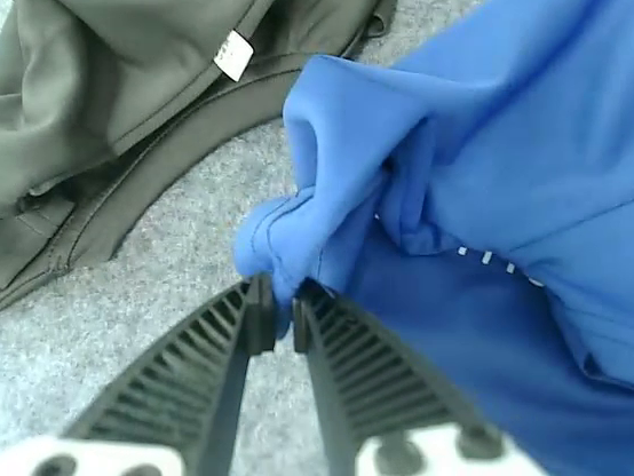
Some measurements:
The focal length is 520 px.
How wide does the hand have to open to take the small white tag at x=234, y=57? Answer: 0.011 meters
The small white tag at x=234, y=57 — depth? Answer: 0.181 meters
